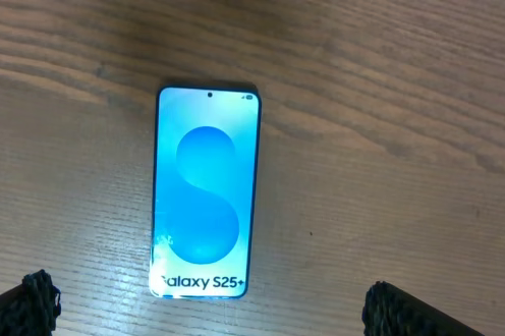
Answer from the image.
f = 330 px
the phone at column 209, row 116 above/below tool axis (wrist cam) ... 0.011m up.
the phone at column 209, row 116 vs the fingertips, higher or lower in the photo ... Higher.
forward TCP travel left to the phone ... 0.163m.
